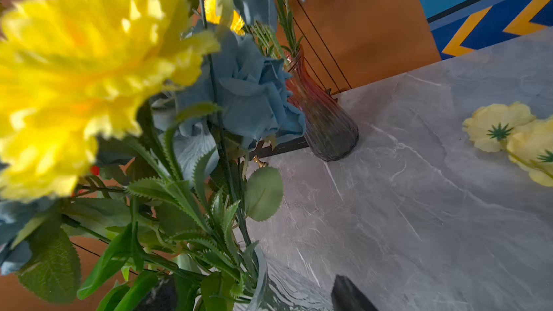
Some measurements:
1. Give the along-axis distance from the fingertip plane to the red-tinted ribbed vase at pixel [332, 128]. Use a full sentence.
Along where the gripper points, the separation between its tips and the red-tinted ribbed vase at pixel [332, 128] is 0.369 metres.
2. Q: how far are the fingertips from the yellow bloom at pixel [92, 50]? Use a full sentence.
The separation between the fingertips and the yellow bloom at pixel [92, 50] measures 0.097 metres.
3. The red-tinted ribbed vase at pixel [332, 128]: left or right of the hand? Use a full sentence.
To bring the tool in line with the red-tinted ribbed vase at pixel [332, 128], nudge it right.
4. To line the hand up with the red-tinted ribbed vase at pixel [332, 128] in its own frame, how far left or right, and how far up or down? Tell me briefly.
Go 0.155 metres right and 0.057 metres down.
